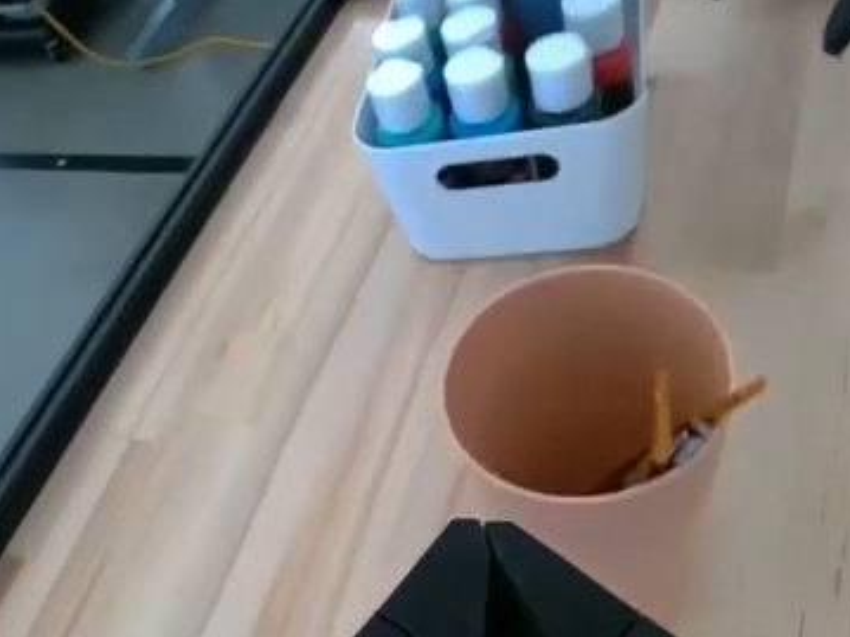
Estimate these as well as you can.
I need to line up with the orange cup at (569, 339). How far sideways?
3.6 centimetres right
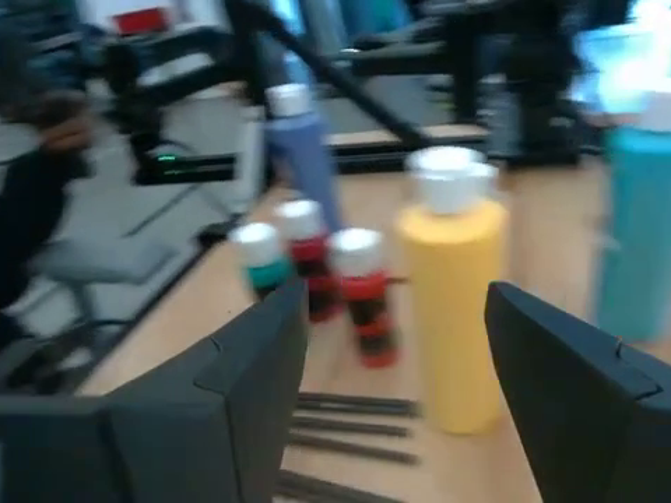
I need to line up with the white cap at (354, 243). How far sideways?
1.5 centimetres left
